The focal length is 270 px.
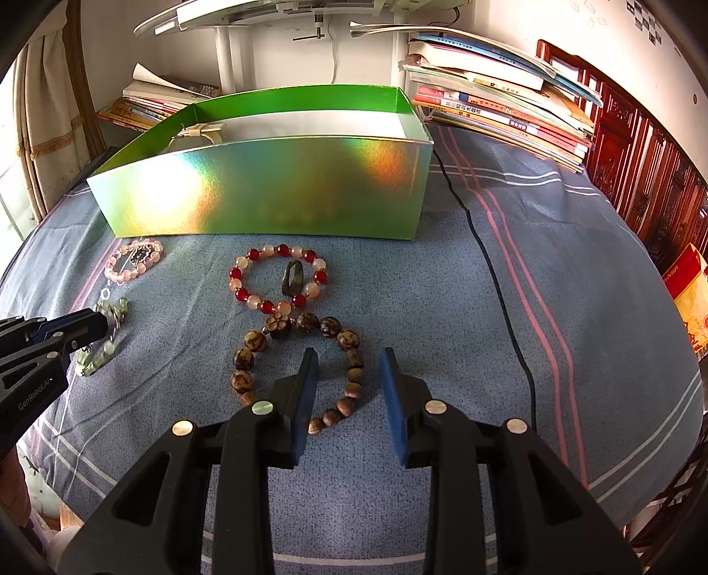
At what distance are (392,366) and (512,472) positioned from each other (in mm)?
61

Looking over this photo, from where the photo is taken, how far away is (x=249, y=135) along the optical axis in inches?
11.59

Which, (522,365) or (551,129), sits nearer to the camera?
(522,365)

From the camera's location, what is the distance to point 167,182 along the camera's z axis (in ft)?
0.480

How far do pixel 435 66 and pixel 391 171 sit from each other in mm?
272

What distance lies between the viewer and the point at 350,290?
0.510ft

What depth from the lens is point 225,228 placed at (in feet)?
0.588

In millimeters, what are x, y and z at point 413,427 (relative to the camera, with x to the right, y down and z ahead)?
(18, 40, 69)

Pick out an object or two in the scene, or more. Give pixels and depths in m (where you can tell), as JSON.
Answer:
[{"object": "pink bracelet", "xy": [117, 274]}, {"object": "dark ring", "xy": [292, 276]}, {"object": "black cable", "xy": [498, 289]}, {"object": "striped blue cloth", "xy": [442, 309], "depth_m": 0.147}, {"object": "shiny green box", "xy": [265, 189], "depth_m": 0.154}, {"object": "red-and-white bracelet", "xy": [241, 293]}]

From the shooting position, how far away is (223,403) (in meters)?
0.112

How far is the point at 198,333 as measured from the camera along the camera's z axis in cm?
13.6

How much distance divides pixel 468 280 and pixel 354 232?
80mm

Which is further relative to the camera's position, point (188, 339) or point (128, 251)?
point (128, 251)

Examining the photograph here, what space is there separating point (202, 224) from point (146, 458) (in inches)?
6.65

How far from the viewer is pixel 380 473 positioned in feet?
0.305

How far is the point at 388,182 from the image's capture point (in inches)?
5.75

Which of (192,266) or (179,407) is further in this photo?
(192,266)

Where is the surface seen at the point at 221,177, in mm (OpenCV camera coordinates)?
(-80, -68, 146)
